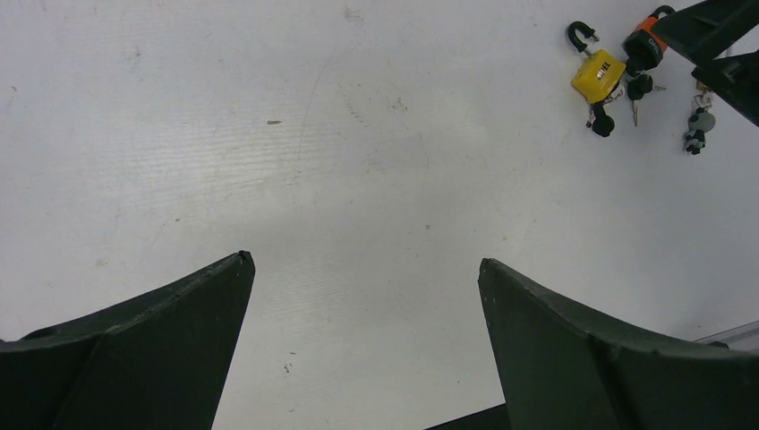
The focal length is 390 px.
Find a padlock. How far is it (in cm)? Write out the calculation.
Pixel: (643, 47)
Endpoints: (636, 27), (662, 53)
Apparent size = sqrt((662 - 636)^2 + (53 - 27)^2) = 37 px
Actual size ≈ 4.2 cm
Distance from the camera = focal length * actual size / apparent size = 390 * 4.2 / 37 = 44.3 cm
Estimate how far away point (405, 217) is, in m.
0.40
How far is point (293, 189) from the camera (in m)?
0.37
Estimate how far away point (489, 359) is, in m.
0.44
